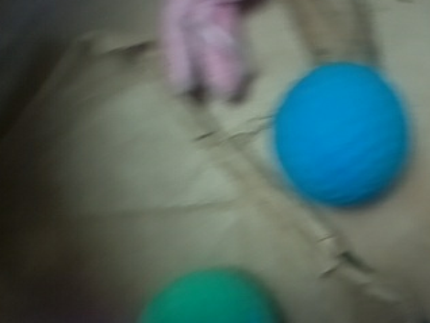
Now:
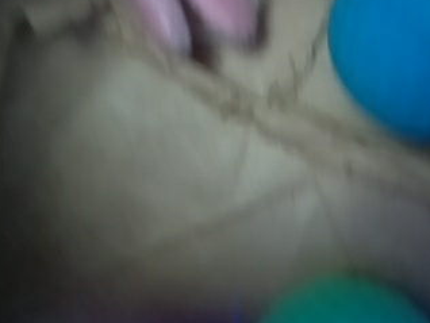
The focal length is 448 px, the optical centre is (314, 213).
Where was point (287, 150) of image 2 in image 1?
[229, 177]
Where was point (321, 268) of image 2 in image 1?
[224, 262]
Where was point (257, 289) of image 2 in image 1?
[177, 263]
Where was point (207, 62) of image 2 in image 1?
[201, 101]
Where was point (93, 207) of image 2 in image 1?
[88, 170]
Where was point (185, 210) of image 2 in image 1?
[149, 193]
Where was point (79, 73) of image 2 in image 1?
[111, 81]
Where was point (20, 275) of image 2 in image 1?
[21, 198]
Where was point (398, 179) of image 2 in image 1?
[294, 220]
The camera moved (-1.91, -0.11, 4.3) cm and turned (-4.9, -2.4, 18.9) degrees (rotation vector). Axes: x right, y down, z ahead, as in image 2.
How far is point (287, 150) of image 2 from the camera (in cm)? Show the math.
In image 1: (229, 177)
Lens distortion: small
Corrected for the turn = (229, 177) rotated by (4.9, 2.4, -18.9) degrees = (234, 166)
Shift in x = 234 - 287 = -53 px
Pixels from centre = 234 - 314 = -80 px
Depth = (focal length · move right - pixels from centre · move ahead) / shift = (448 · (-1.91) - (-80) · 4.3) / (-53) = (-855.68 - (-344)) / (-53) = -511.68 / (-53) = 9.7 cm
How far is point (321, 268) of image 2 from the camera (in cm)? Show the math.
In image 1: (224, 262)
Lens distortion: small
Corrected for the turn = (224, 262) rotated by (4.9, 2.4, -18.9) degrees = (258, 247)
Shift in x = 258 - 321 = -63 px
Pixels from centre = 258 - 314 = -56 px
Depth = (focal length · move right - pixels from centre · move ahead) / shift = (448 · (-1.91) - (-56) · 4.3) / (-63) = (-855.68 - (-240.8)) / (-63) = -614.88 / (-63) = 9.8 cm
